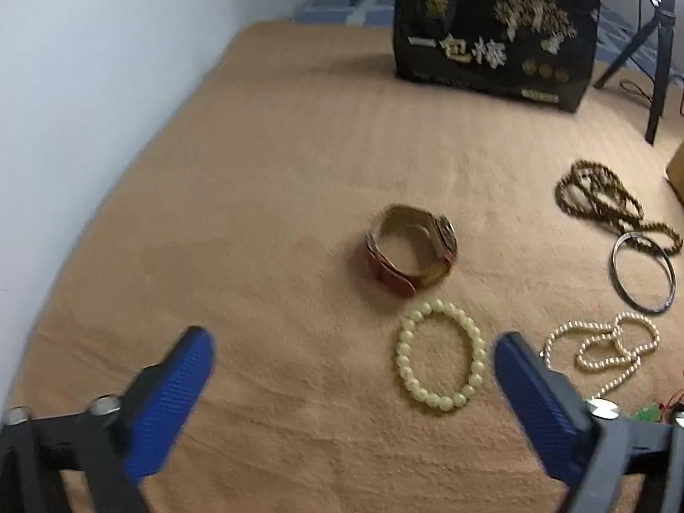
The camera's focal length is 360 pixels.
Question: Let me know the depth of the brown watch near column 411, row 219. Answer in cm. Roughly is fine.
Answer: Around 24 cm

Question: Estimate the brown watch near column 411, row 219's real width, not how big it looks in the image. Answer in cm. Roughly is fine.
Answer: Around 6 cm

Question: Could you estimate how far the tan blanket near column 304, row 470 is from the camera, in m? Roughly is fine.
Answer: Around 0.16 m

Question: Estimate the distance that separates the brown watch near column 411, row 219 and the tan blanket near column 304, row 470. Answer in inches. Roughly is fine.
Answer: Around 7 in

